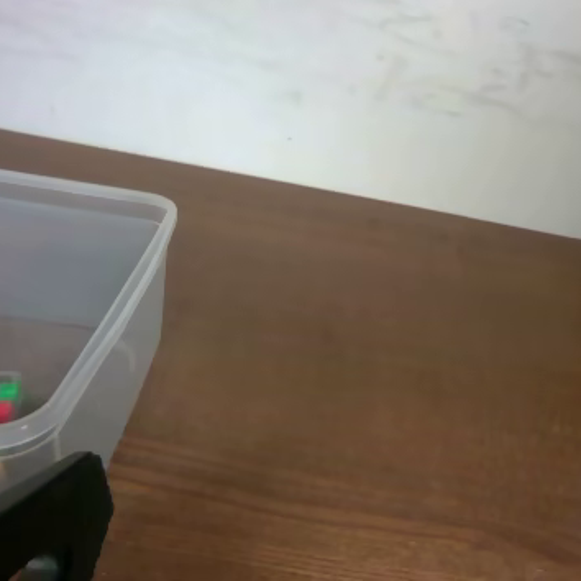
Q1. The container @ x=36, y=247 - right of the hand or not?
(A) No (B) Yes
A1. A

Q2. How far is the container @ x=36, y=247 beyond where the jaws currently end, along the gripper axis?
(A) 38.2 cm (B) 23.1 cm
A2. B

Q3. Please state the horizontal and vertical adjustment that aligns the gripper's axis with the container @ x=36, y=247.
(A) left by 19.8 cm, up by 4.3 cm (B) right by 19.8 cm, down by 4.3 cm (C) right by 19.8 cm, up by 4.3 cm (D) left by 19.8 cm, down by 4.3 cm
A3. D

